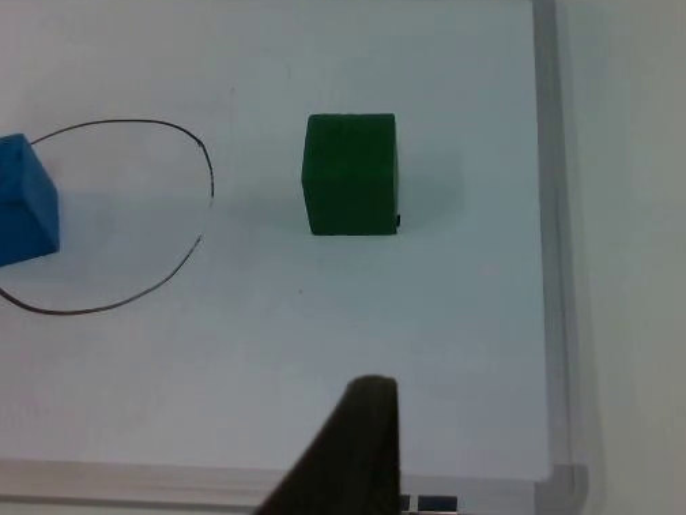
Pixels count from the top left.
Could you tell me the width of the green cube @ [350, 172]? (Unit: centimetres) Roughly is fine. Just the number. 5
Camera-to-blue cube @ [23, 203] range? (Unit: centimetres) Roughly is fine. Just the number. 43
What's the camera's distance to the green cube @ [350, 172]? (Unit: centimetres) Roughly is fine. Just the number. 43
